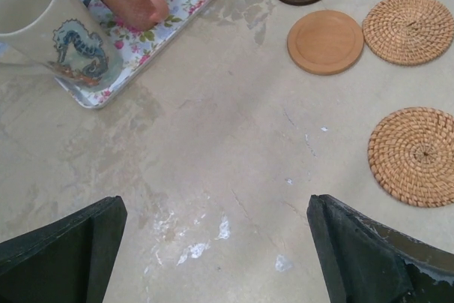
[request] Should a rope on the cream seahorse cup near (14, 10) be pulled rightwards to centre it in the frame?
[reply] yes
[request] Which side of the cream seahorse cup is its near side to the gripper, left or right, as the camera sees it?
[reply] right
